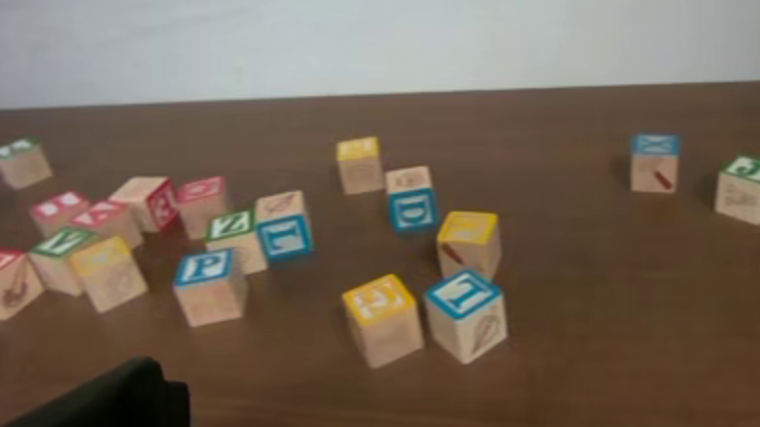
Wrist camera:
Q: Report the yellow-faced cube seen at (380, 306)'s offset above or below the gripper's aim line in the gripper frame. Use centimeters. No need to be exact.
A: Down: 13 centimeters.
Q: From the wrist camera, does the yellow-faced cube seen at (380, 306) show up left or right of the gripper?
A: Left.
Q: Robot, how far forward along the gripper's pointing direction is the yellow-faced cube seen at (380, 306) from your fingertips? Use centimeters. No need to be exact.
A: About 20 centimeters.
